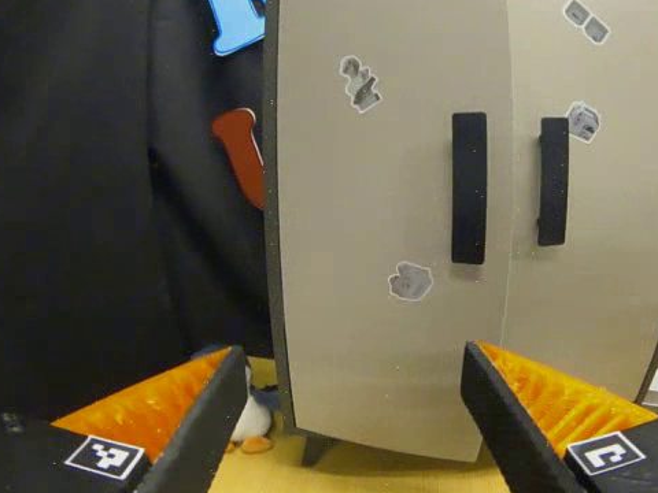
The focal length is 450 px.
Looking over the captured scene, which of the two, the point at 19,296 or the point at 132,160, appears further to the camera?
the point at 132,160

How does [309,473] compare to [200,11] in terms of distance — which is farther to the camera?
[200,11]

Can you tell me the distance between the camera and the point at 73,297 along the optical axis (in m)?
0.913

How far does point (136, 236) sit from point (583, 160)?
1061mm

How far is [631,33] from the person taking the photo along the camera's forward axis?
1.121 ft

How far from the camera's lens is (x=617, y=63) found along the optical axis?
355mm

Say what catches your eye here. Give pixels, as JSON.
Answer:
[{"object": "cabinet", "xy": [479, 125]}]

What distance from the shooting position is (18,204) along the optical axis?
0.744 m

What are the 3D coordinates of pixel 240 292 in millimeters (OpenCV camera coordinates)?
(-260, 161, 1282)

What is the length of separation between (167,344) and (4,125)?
2.783ft

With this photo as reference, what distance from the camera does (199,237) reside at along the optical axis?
4.032ft

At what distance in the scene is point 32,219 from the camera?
0.782 metres

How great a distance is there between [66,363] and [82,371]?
0.197 feet

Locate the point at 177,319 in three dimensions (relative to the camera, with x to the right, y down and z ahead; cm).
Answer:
(-47.0, 27.7, 131.1)

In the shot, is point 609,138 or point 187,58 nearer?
point 609,138

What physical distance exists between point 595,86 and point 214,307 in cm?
119.6

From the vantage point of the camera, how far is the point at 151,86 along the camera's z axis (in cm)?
105.7

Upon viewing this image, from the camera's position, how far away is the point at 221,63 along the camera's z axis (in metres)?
1.062
